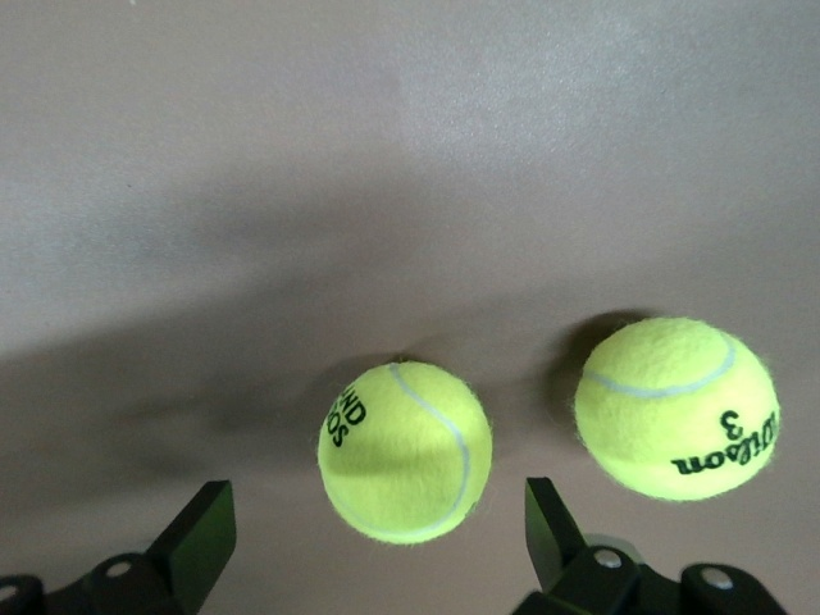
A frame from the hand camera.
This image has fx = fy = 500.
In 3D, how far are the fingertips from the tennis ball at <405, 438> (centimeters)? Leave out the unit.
1.9
